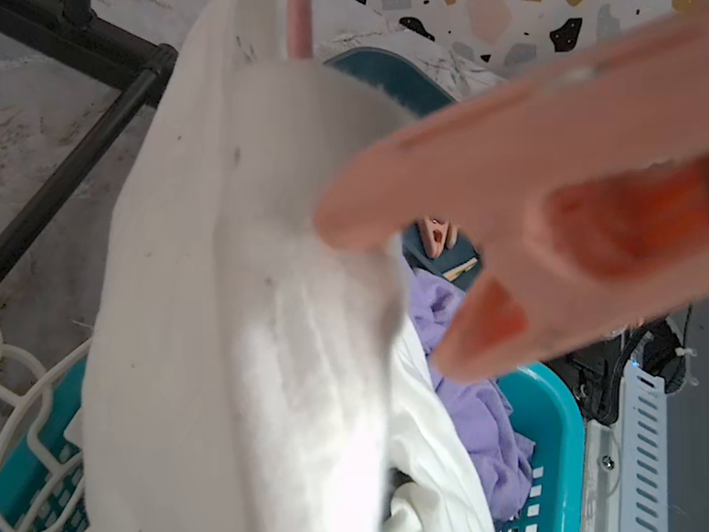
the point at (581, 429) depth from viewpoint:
38 centimetres.
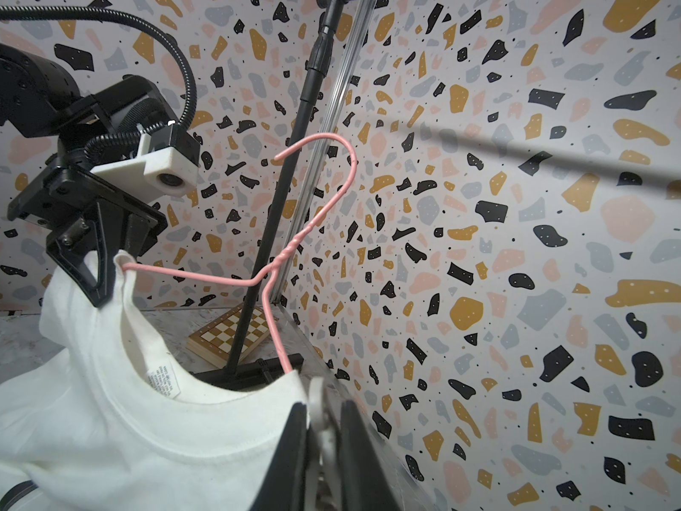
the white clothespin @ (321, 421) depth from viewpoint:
8 centimetres.
